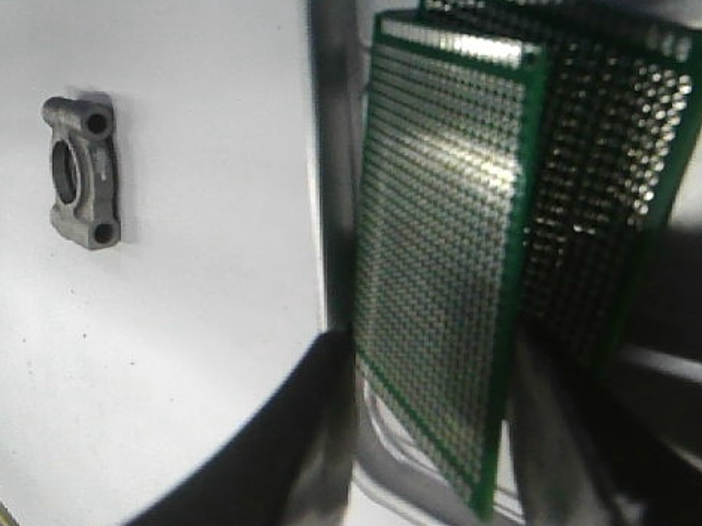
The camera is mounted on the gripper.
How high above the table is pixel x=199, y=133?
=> Its height is 0.0 in.
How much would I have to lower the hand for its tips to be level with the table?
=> I'd estimate 1.2 in.
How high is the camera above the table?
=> The camera is at 4.3 in.
